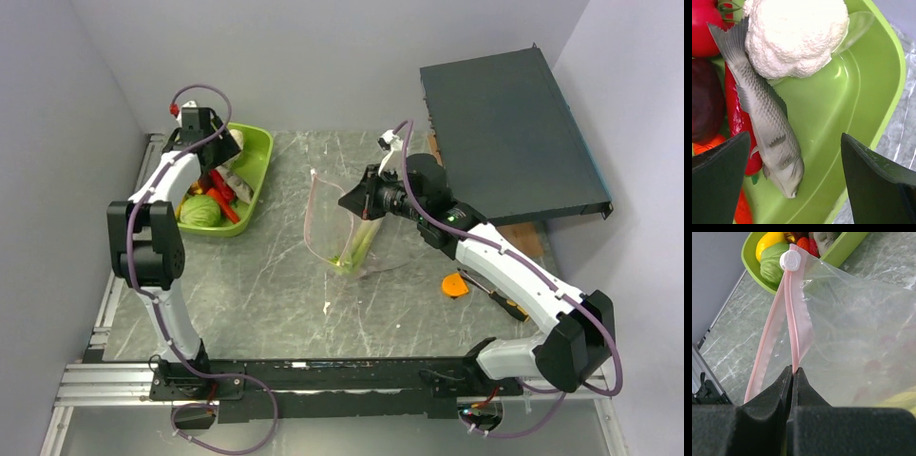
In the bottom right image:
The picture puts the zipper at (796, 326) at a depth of fifteen centimetres.
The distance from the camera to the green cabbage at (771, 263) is forty-eight centimetres.
